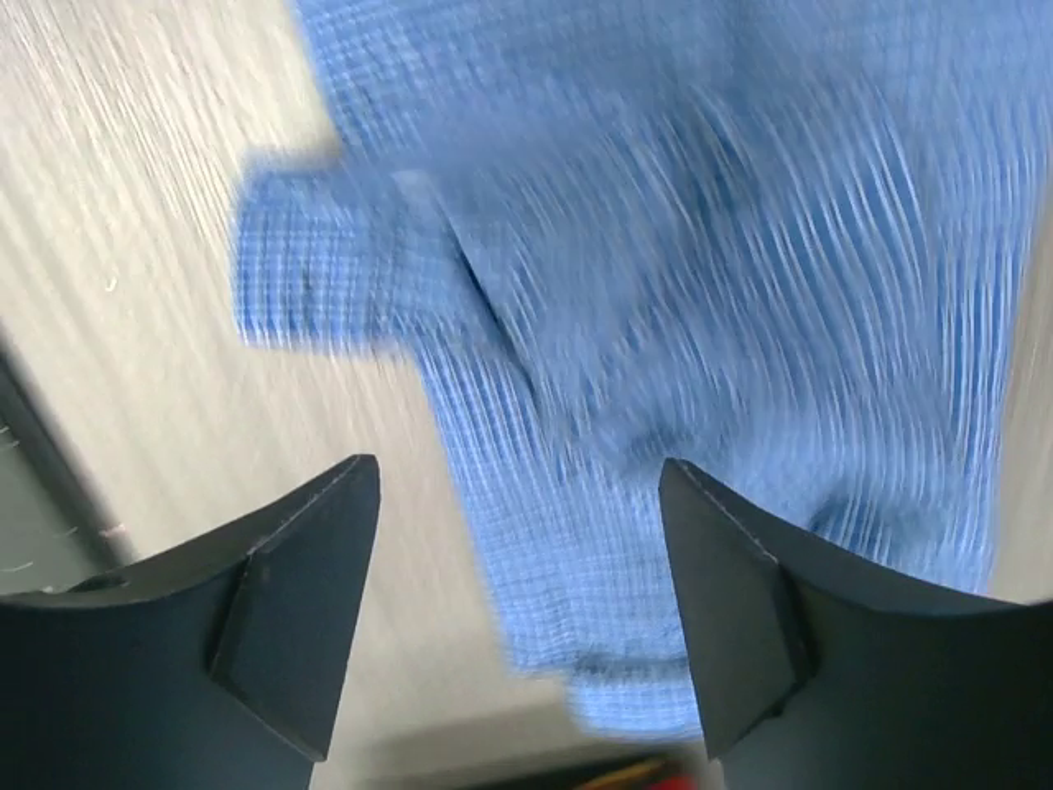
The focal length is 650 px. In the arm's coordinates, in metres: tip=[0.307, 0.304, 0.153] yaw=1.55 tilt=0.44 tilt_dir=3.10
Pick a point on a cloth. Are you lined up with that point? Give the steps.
Cloth: pixel (718, 234)
Where the gripper would land: (519, 312)
Offset right in the image ≈ 0.073 m
Offset up in the image ≈ 0.033 m
Image right, in the arm's axes = (cos(yaw), sin(yaw)) = (cos(1.55), sin(1.55)) = (0.021, 1.000)
Image up, in the arm's axes = (-sin(yaw), cos(yaw)) = (-1.000, 0.021)
Move = offset right × image right + offset up × image up = 0.073 × (0.021, 1.000) + 0.033 × (-1.000, 0.021) = (-0.031, 0.074) m
Target = tip + move = (0.307, 0.304) + (-0.031, 0.074) = (0.276, 0.378) m
Distance to move = √((-0.031)² + 0.074²) = 0.080 m
Lined up (within 0.02 m)? 0.080 ≥ 0.02, so no
